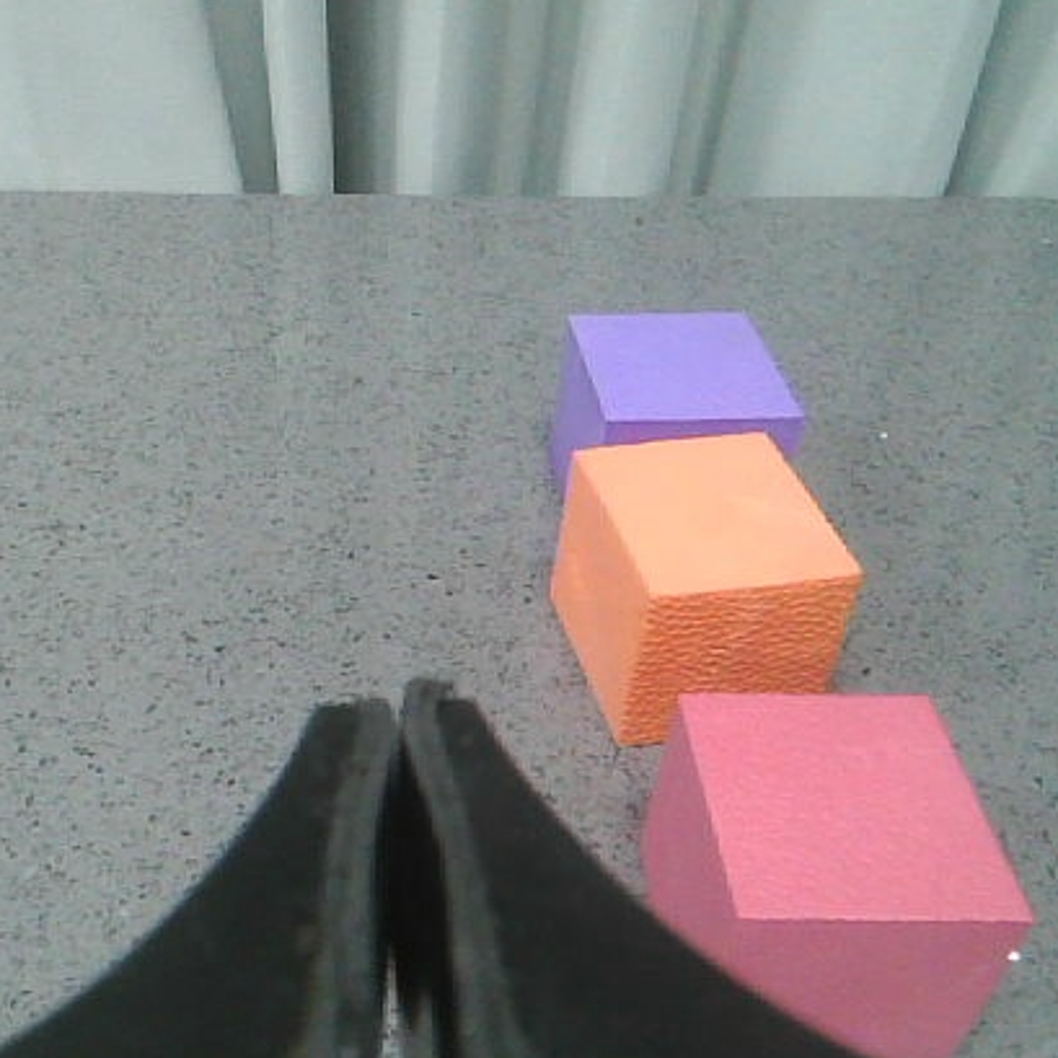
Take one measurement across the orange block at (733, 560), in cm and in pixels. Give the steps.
Physical size ≈ 8.6 cm
Edges: (560, 615), (831, 530)
Size in pixels = √((831 − 560)² + (615 − 530)²) = 284 px
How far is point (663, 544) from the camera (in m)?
0.335
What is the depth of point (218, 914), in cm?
7.9
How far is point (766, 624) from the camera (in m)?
0.334
